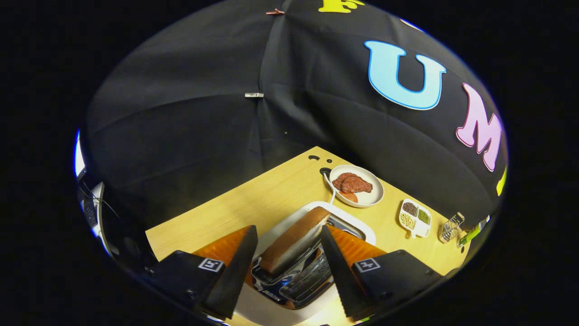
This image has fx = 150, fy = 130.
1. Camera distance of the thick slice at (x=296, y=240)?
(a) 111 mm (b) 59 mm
a
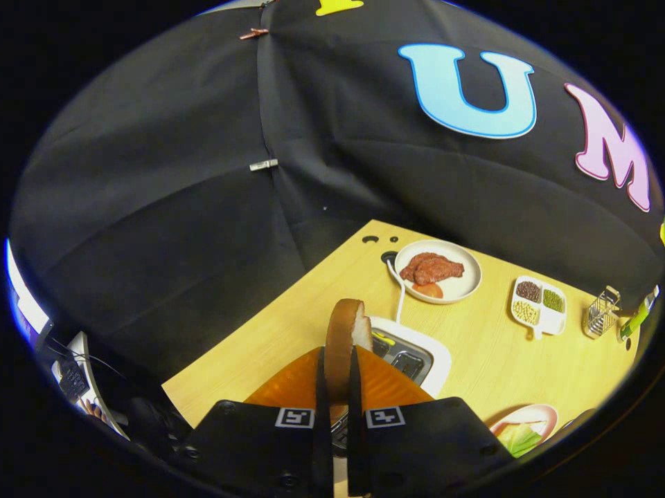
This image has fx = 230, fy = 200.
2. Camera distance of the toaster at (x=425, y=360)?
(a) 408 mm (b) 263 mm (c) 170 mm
c
